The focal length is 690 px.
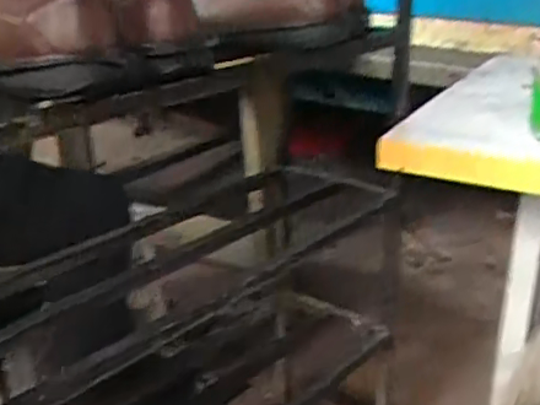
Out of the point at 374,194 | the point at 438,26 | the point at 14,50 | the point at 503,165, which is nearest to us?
the point at 14,50

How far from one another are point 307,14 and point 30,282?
473 mm

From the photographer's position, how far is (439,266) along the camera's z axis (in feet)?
7.164

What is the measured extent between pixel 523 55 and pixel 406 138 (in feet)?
1.669

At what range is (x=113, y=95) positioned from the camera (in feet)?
1.918

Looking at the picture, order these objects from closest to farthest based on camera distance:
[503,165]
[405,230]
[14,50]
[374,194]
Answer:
[14,50]
[503,165]
[374,194]
[405,230]

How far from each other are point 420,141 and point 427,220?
1.561 metres

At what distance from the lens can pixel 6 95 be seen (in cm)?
61.3

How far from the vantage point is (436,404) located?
1554 millimetres

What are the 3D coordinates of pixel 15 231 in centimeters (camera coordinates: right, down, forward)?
(-40.8, 4.6, 112.9)

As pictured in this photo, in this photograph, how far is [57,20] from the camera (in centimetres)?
62.8

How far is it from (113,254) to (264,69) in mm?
321

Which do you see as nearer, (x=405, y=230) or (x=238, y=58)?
(x=238, y=58)

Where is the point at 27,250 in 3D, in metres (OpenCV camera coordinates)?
(-0.408, 0.082, 1.184)

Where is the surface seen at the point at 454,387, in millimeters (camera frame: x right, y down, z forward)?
(425, 425, 1578)

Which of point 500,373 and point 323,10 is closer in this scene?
point 323,10

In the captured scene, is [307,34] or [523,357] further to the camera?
[523,357]

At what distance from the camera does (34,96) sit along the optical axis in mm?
597

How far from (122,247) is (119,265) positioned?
30 millimetres

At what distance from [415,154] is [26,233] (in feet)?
2.178

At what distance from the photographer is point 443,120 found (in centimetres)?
91.3

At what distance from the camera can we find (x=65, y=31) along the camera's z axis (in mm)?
660

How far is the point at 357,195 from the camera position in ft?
3.342
